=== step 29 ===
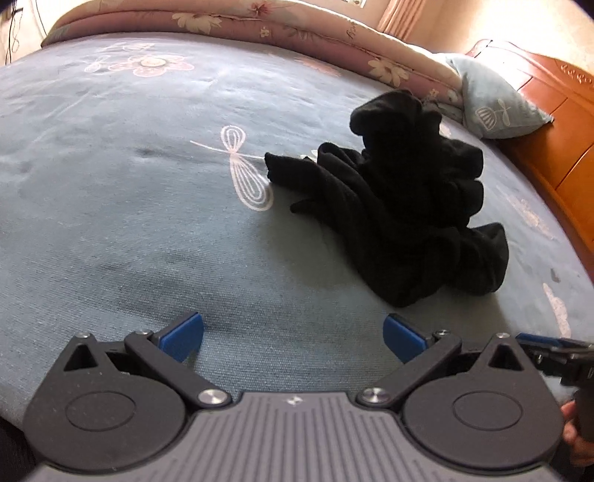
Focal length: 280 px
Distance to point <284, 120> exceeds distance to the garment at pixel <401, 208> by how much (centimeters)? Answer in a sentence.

Seen from the camera, point <284, 120> lies further off than the garment at pixel <401, 208> by about 12.4 cm.

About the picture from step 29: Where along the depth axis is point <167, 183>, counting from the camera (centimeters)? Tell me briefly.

Along the camera's viewing axis, point <167, 183> is 20.4 cm out.

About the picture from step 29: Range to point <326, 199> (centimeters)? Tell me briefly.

From the lens, point <326, 199> is about 21.9 cm away.

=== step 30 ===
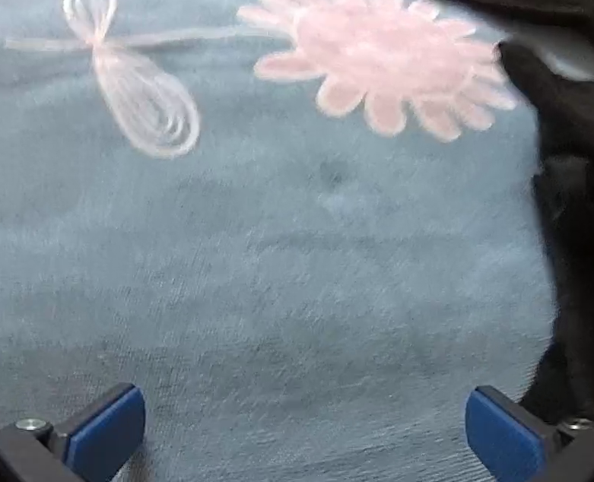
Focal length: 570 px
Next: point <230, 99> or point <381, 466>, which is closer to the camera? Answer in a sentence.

Of point <230, 99> and point <381, 466>, nearest the camera position is point <381, 466>.

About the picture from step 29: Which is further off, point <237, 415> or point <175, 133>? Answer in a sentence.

Comparing point <175, 133> and point <237, 415>, the more distant object is point <175, 133>.

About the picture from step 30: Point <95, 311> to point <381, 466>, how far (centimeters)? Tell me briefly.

Point <95, 311> and point <381, 466> sit about 10.1 cm from each other.

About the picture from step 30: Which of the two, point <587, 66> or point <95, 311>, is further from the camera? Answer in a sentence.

Between point <587, 66> and point <95, 311>, the greater distance from the camera belongs to point <587, 66>.

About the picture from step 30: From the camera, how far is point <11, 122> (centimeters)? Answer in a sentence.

Relative to the camera, point <11, 122> sits at a depth of 20.9 cm.

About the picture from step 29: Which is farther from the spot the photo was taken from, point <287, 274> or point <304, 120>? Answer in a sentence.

Measured from the camera, the farther of point <287, 274> and point <304, 120> is point <304, 120>.

